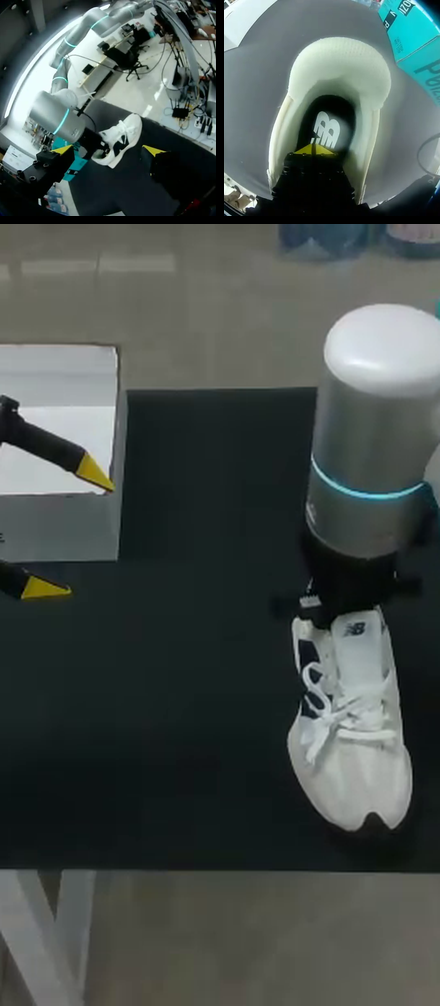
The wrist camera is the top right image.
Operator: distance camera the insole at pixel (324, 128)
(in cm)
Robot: 10.8
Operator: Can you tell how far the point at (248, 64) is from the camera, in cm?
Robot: 11.9
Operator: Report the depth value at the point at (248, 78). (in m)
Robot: 0.119
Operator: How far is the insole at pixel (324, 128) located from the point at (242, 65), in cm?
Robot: 20.8
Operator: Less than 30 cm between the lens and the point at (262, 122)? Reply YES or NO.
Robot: YES.
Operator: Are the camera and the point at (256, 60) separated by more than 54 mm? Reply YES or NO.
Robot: YES.
